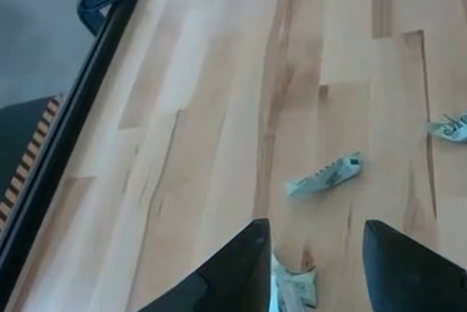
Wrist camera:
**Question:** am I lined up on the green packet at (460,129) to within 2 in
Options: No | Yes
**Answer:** No

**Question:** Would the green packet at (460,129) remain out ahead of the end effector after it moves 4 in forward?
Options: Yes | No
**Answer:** Yes

